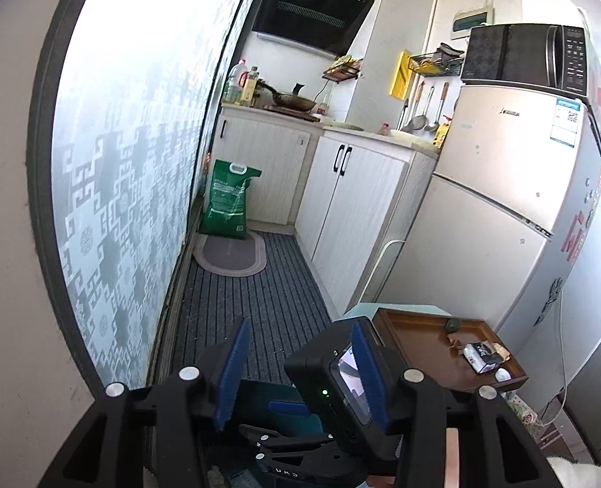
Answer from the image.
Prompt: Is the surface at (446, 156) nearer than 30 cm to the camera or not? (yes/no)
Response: No.

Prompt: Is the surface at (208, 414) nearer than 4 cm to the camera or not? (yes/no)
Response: No.

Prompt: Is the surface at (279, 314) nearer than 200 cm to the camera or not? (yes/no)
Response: Yes.

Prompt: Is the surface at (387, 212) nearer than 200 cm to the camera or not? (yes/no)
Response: Yes.

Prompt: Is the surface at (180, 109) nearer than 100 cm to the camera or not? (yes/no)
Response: Yes.

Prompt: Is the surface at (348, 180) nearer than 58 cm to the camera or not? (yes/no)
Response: No.

